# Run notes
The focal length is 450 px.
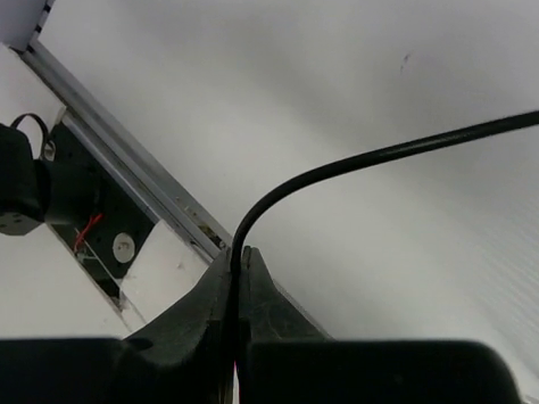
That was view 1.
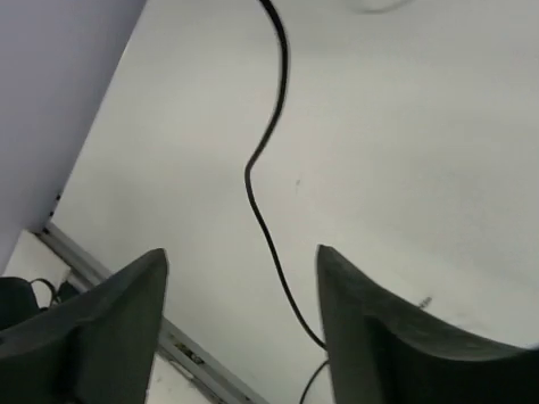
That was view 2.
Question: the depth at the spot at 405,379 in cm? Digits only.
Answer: 6.3

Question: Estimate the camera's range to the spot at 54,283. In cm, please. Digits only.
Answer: 64.5

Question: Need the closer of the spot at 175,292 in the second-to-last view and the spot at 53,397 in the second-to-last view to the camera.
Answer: spot at 53,397 in the second-to-last view

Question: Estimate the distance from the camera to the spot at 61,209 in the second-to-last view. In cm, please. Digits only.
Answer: 42.6

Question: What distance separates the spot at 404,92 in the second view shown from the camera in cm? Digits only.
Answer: 39.5

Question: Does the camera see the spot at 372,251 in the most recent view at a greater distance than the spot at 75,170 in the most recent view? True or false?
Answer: false

